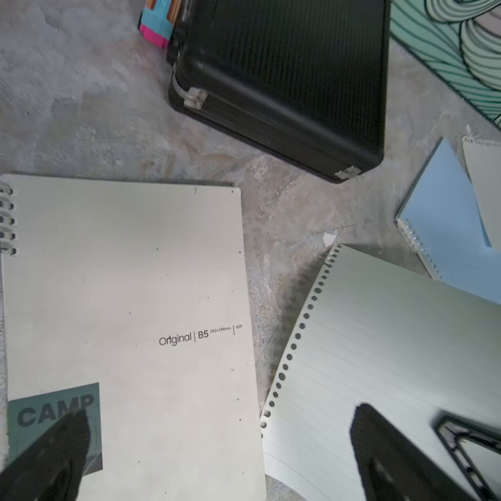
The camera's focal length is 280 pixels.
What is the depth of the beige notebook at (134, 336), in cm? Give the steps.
Real size ≈ 18.7 cm
Edges: (5, 348), (251, 327)
Size in pixels = √((251 − 5)² + (348 − 327)²) = 247 px
Distance = focal length × real size ÷ size in pixels = 280 × 18.7 ÷ 247 = 21.2 cm
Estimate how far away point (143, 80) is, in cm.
24.9
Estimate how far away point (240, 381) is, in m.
0.253
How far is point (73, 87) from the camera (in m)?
0.225
